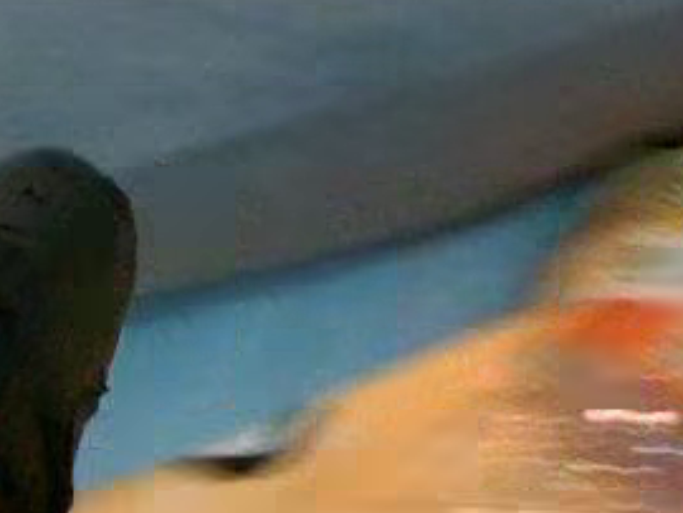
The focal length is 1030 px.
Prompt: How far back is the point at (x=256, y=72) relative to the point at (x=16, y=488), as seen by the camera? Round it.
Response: In this image, the point at (x=256, y=72) is behind the point at (x=16, y=488) by roughly 18cm.

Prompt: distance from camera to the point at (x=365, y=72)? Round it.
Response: The photo places the point at (x=365, y=72) at a depth of 26cm.

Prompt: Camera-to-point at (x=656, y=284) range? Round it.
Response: The depth at the point at (x=656, y=284) is 20cm.

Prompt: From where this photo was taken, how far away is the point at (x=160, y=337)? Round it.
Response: The depth at the point at (x=160, y=337) is 32cm.

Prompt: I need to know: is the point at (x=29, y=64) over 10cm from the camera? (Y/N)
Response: Y

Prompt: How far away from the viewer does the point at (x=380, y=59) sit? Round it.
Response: The point at (x=380, y=59) lies at roughly 26cm from the camera.

